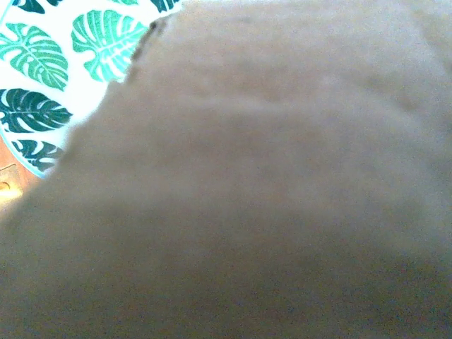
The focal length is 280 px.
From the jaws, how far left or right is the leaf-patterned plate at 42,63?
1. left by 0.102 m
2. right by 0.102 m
1. left by 0.102 m
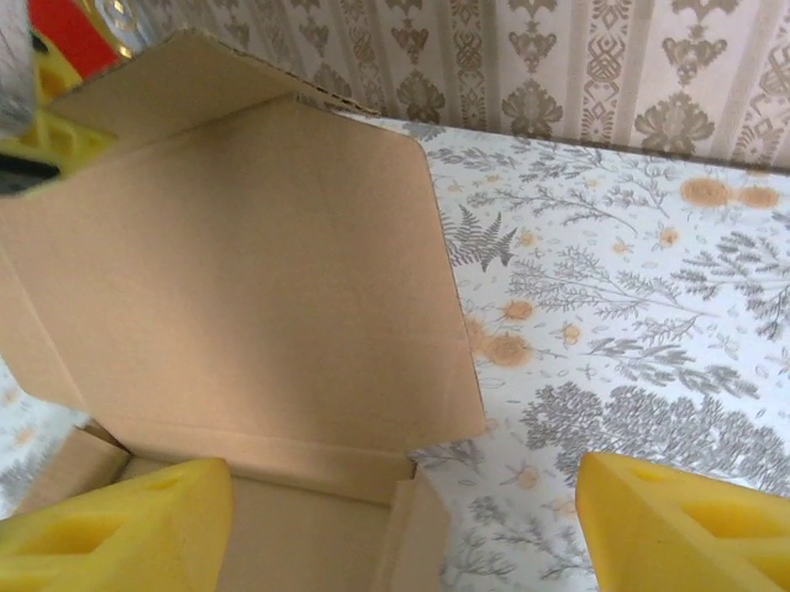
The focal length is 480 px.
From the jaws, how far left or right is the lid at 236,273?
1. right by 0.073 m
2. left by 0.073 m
2. left by 0.073 m
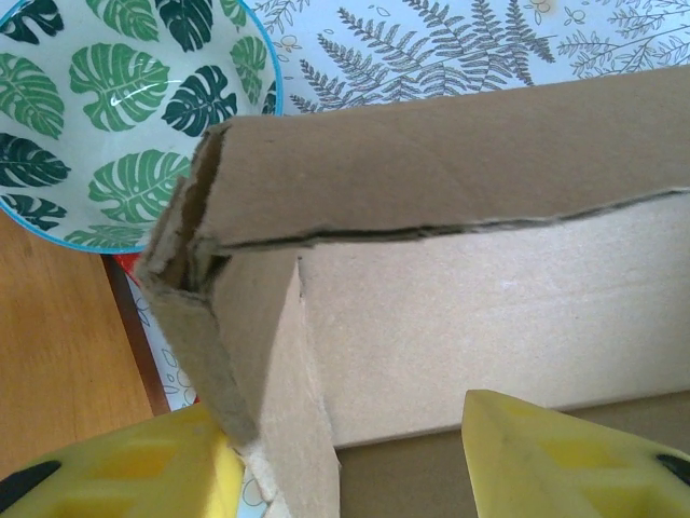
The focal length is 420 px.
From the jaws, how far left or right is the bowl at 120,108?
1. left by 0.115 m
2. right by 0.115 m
1. left by 0.115 m
